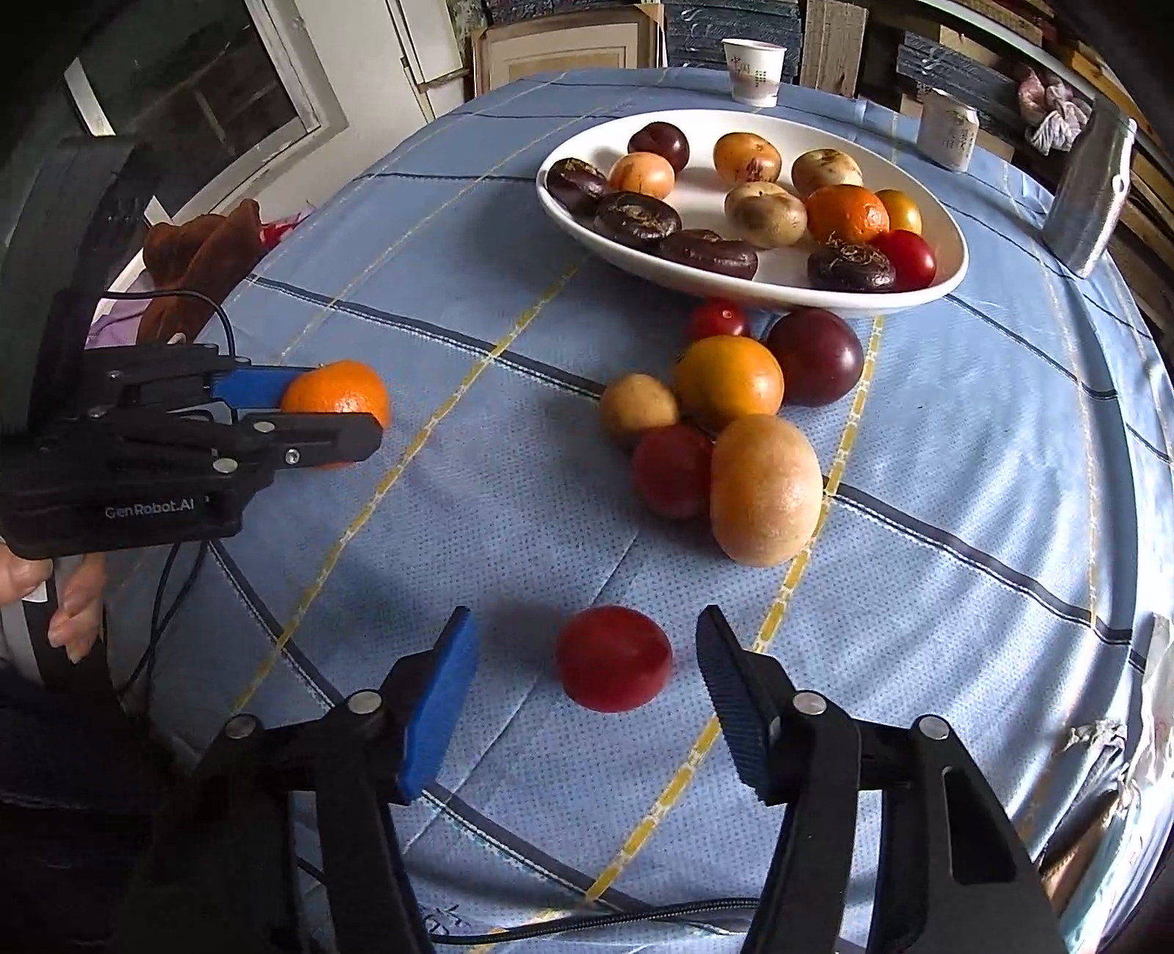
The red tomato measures 3.2 centimeters across.
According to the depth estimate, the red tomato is 11.3 centimeters from the camera.
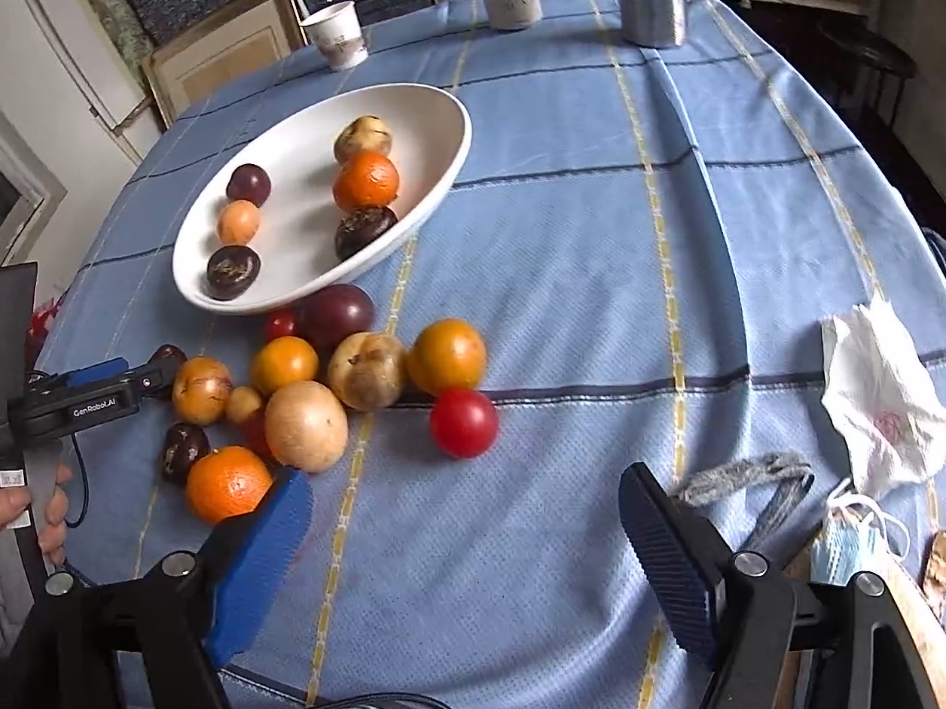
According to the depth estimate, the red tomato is 19.8 centimeters from the camera.
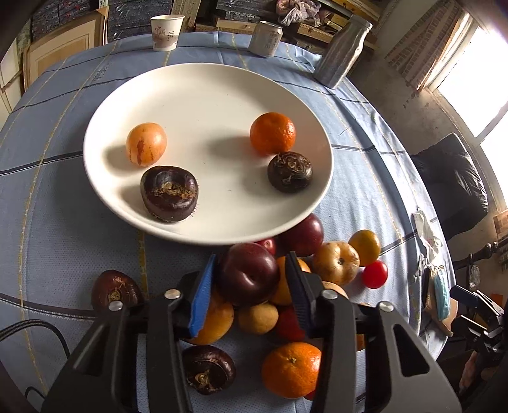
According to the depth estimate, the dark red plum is 10.4 centimeters from the camera.
